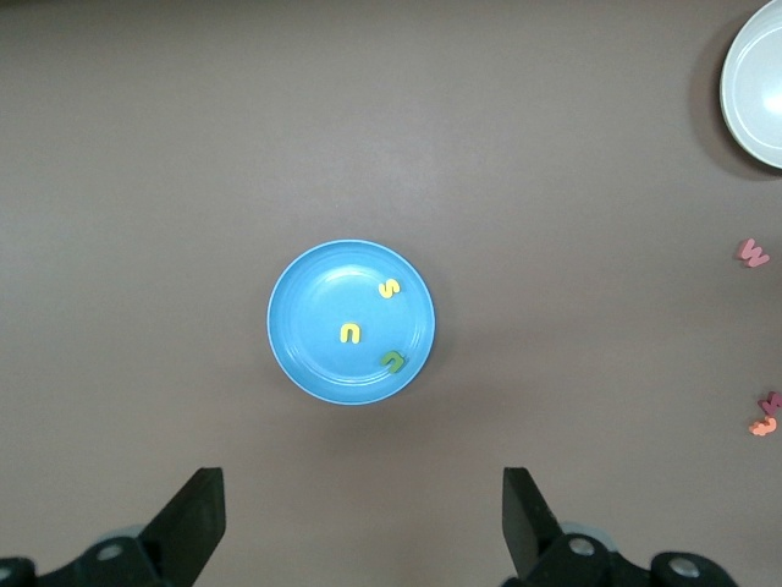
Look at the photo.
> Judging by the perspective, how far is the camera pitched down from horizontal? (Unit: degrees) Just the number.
85
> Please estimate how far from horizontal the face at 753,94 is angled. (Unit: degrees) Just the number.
1
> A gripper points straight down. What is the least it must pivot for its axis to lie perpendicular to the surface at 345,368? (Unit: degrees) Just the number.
5
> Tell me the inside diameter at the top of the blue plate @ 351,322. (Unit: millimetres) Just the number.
186
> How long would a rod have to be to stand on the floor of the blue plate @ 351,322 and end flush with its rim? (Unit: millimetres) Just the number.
19
